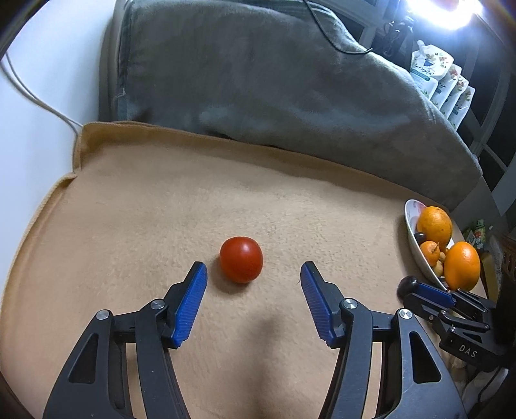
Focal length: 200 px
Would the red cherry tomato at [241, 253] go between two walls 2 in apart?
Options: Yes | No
Yes
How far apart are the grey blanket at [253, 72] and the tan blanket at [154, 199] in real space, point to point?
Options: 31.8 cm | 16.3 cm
16.3 cm
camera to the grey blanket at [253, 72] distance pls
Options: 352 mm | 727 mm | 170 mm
170 mm
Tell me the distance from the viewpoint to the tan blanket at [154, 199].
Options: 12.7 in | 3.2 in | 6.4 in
6.4 in
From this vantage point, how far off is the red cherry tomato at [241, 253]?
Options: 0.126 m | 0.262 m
0.126 m
